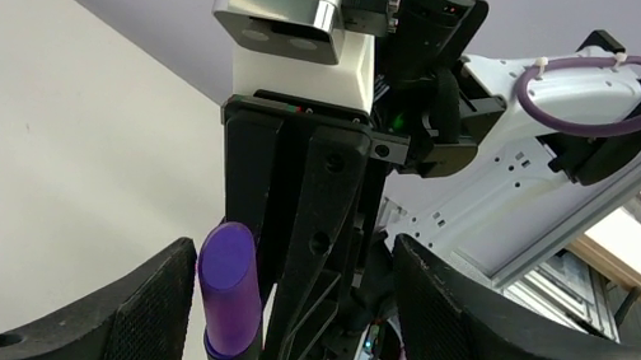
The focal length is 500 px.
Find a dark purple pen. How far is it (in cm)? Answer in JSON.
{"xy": [228, 265], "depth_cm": 13.0}
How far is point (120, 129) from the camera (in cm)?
70.2
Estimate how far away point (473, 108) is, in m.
0.321
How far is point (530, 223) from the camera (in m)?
0.825
